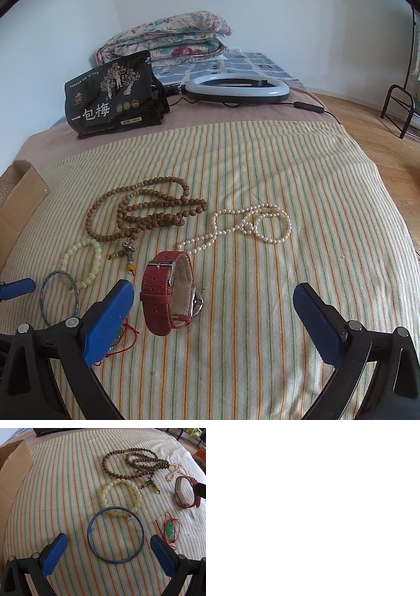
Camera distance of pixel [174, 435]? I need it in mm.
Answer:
1088 mm
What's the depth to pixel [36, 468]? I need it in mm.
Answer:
152 mm
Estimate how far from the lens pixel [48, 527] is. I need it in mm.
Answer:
115 mm
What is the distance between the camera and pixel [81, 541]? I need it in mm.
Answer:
113 mm
